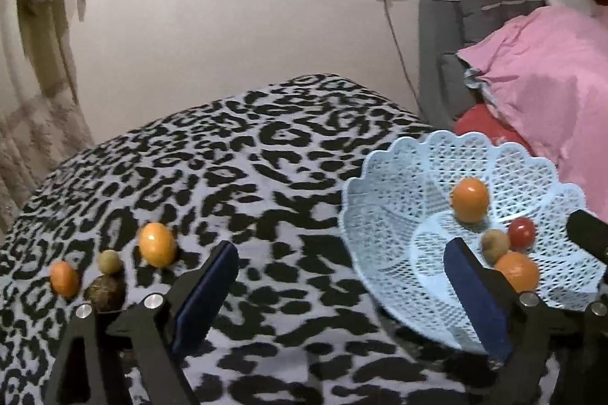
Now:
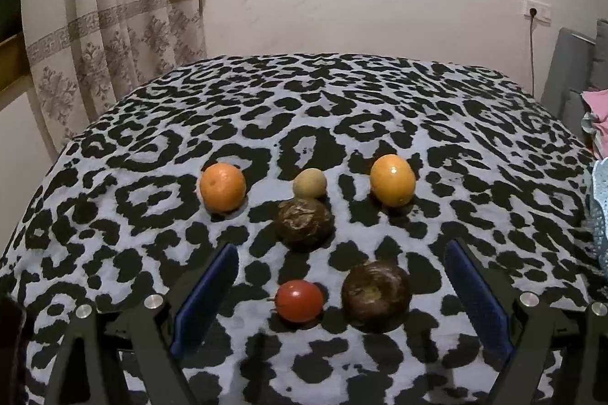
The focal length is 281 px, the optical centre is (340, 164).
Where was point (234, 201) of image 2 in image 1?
[71, 288]
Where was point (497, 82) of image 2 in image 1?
[314, 87]
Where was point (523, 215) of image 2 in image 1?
[289, 242]
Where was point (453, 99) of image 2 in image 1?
[251, 130]
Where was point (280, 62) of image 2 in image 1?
[115, 146]
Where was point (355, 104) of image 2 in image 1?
[156, 173]
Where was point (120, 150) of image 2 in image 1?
[17, 264]
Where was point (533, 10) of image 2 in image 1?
out of view
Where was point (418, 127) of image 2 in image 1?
[200, 178]
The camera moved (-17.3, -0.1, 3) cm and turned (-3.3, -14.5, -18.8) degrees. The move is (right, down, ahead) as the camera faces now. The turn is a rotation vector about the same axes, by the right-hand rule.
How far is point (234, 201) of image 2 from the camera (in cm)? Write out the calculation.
Match in image 1: (71, 288)
Lens distortion: too large to triangulate
Depth ≈ 20.7 cm
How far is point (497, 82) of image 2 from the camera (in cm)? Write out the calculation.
Match in image 1: (314, 87)
Lens distortion: too large to triangulate
Depth ≈ 47.0 cm
